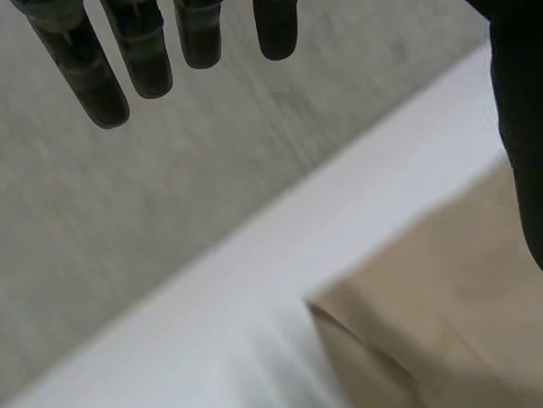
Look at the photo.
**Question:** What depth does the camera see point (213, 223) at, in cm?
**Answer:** 64.6 cm

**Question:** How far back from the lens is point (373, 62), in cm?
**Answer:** 68.2 cm

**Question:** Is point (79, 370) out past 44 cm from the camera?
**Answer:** Yes

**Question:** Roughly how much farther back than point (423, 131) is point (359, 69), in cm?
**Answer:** 10.1 cm

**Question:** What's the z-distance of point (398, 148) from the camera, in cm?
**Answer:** 57.2 cm

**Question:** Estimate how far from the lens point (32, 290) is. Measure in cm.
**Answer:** 59.1 cm

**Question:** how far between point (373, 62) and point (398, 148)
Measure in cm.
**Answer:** 17.5 cm

